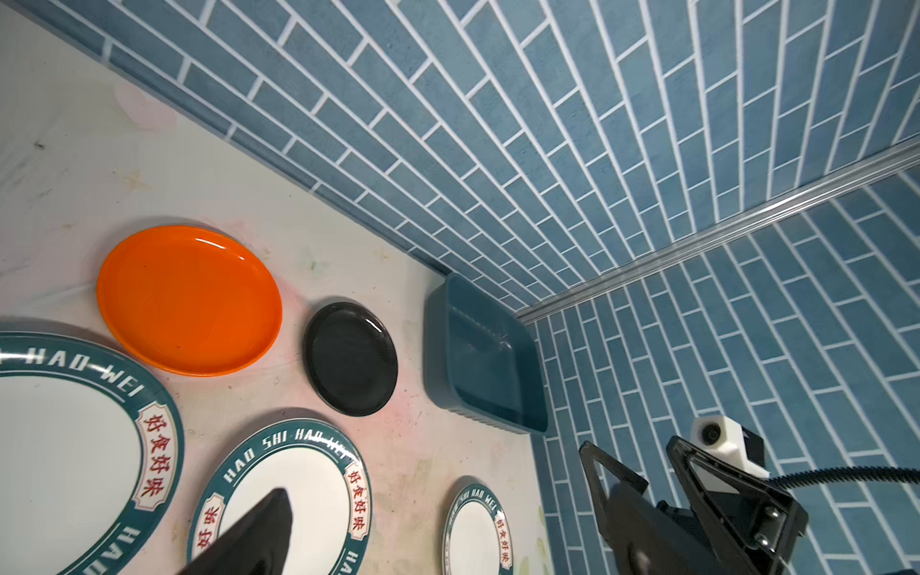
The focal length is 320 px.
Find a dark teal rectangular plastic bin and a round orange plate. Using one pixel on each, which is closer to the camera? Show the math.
Dark teal rectangular plastic bin: at (482, 359), depth ≈ 72.0 cm
Round orange plate: at (189, 298), depth ≈ 32.4 cm
Compare the depths: 32.4 < 72.0
Closer: round orange plate
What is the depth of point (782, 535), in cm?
18.6
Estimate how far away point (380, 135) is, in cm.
44.3
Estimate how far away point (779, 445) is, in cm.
55.3
